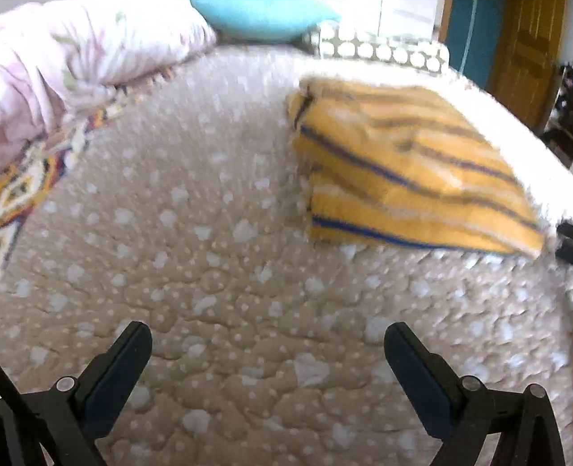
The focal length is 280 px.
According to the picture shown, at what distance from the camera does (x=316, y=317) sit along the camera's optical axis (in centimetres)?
14.1

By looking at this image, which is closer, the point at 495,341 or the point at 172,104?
the point at 495,341

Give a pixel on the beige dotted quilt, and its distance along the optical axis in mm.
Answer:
(225, 283), 152 mm

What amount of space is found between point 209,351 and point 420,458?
0.385 feet

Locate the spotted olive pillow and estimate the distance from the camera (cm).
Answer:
[383, 48], 59.4 cm

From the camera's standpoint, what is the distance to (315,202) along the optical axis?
0.16 meters

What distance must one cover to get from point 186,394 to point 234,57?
70.3 centimetres

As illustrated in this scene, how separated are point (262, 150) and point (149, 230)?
0.432 feet

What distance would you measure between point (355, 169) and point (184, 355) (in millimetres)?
139

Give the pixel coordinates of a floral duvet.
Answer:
[29,92]

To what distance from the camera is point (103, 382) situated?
0.194ft

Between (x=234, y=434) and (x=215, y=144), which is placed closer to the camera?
(x=234, y=434)

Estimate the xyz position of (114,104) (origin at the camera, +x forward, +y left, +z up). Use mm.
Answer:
(385, 302, 235)

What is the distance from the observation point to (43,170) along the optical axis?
0.23 metres

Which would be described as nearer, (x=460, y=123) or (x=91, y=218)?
(x=91, y=218)

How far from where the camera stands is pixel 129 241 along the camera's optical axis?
0.17 m

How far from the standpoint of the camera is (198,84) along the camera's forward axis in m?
0.41

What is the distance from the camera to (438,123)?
0.20 metres

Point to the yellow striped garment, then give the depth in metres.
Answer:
[405, 185], 0.162 metres

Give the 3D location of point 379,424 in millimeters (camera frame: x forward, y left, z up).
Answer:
(99, -44, -86)

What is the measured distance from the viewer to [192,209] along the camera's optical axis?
0.634ft
